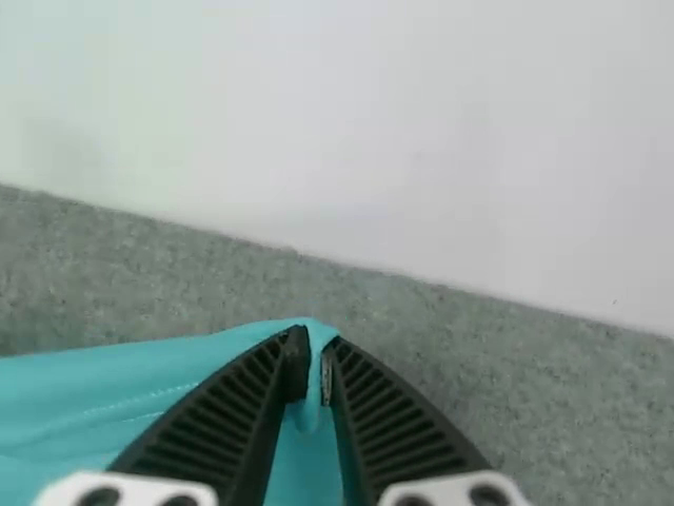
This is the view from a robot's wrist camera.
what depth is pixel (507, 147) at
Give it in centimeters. 33.8 centimeters
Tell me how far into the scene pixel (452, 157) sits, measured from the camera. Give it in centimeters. 35.0 centimeters
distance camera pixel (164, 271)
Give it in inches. 15.1 inches
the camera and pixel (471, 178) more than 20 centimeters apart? yes
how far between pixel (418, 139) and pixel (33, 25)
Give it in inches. 10.3 inches
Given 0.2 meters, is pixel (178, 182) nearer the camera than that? no
